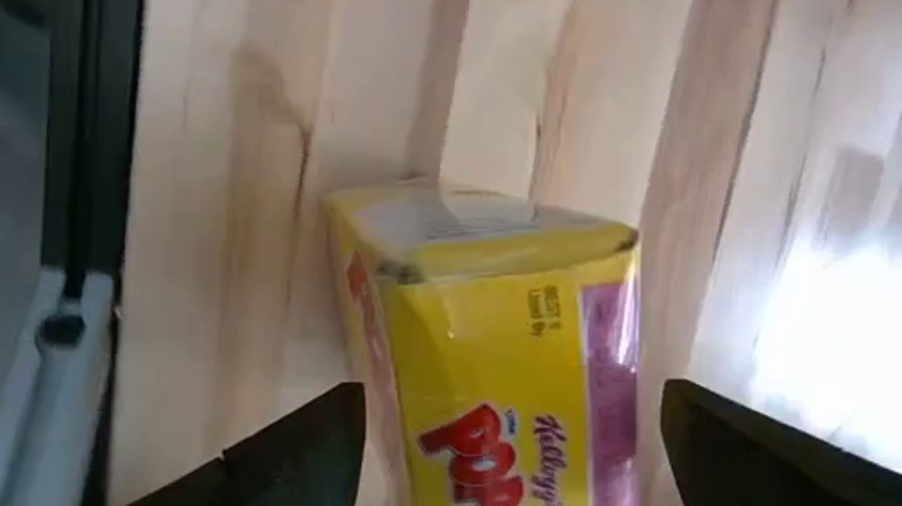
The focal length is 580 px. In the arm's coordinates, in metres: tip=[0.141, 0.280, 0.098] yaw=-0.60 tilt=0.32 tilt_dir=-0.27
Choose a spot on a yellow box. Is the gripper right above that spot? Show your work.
Yellow box: at (487, 285)
Spot straight below the gripper: (519, 403)
Gap right in the image: about -0.008 m
Gap up in the image: about 0.024 m
Image right, in the arm's axes = (cos(yaw), sin(yaw)) = (cos(-0.60), sin(-0.60)) = (0.825, -0.565)
Image up, in the arm's axes = (-sin(yaw), cos(yaw)) = (0.565, 0.825)
Move = gap right * image right + gap up * image up = -0.008 * (0.825, -0.565) + 0.024 * (0.565, 0.825) = (0.007, 0.024) m
New position = tip + move = (0.141, 0.280) + (0.007, 0.024) = (0.148, 0.304) m
Length of the move = sqrt(0.007^2 + 0.024^2) = 0.025 m
Lined up (within 0.02 m)? 0.025 >= 0.02, so no
